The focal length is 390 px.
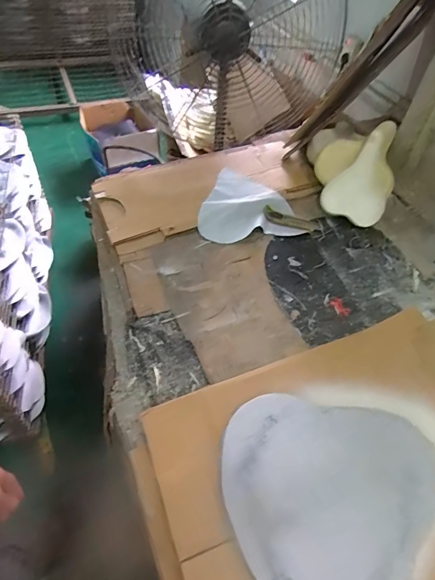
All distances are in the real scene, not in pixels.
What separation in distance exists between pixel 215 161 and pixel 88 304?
1.022 metres

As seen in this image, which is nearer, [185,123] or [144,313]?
[144,313]

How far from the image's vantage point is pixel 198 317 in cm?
82.9

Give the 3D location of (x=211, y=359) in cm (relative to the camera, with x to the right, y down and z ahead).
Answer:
(-1.3, 14.1, 77.6)

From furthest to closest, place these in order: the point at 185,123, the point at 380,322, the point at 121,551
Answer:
the point at 185,123 → the point at 121,551 → the point at 380,322

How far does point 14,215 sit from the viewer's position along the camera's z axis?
142.2 centimetres

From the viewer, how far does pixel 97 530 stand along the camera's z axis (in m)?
1.158

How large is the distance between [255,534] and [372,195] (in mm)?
803

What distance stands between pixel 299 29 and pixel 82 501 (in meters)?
1.544

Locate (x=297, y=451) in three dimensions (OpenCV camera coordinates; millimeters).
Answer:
(133, 269, 640)

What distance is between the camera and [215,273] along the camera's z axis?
901 millimetres

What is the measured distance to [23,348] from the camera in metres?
1.272

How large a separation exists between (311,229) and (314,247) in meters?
0.056

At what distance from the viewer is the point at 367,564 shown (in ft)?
1.774

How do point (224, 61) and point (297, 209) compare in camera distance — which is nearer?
point (297, 209)

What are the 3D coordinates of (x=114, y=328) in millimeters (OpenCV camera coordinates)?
(-225, 83, 840)

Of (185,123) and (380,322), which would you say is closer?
(380,322)

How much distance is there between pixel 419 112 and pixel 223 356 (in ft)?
2.703

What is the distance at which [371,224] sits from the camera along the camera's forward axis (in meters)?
0.998

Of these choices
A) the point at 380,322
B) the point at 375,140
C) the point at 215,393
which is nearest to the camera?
the point at 215,393

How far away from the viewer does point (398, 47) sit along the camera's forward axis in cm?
92.3

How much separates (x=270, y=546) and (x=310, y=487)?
0.339ft

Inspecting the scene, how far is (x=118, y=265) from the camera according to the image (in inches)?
36.79
